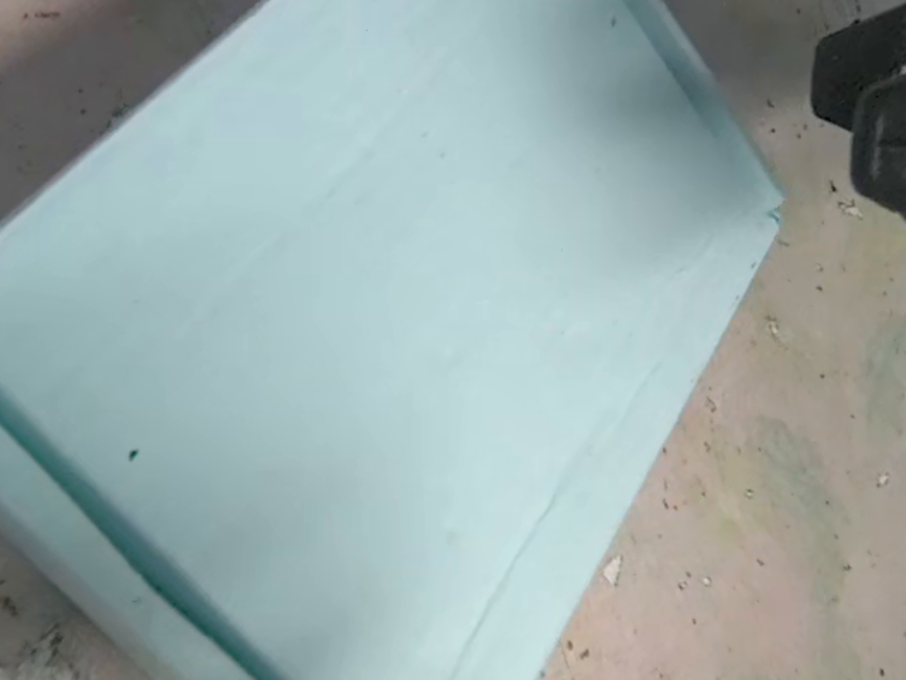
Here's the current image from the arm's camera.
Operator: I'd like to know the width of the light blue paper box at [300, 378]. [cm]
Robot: about 10.3cm
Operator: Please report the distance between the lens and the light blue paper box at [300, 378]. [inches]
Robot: about 5.6in
